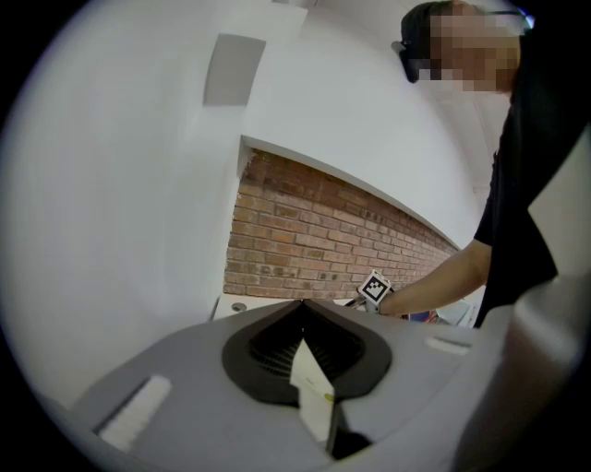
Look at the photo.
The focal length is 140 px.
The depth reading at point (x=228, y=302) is 54.1cm.
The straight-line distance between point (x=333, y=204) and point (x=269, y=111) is 51.4cm.
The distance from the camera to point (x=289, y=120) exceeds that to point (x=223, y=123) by 14.5cm.
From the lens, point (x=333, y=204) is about 70.8cm away.
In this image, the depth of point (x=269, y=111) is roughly 39.9cm.
